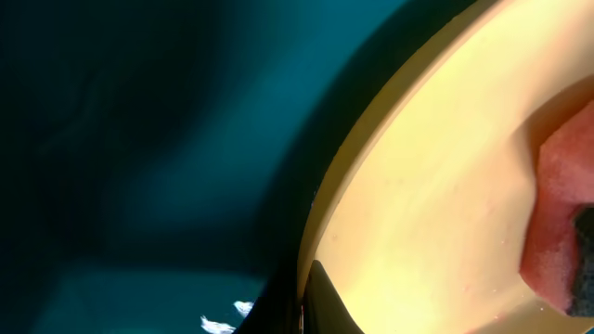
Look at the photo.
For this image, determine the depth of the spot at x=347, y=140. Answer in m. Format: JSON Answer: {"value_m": 0.078}
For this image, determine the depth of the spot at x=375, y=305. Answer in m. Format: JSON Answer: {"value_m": 0.110}
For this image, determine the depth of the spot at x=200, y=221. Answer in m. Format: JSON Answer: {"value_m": 0.081}
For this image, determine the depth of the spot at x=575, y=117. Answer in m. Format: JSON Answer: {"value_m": 0.098}
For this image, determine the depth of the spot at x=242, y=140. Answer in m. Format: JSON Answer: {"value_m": 0.074}
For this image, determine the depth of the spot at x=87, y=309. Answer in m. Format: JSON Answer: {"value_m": 0.082}
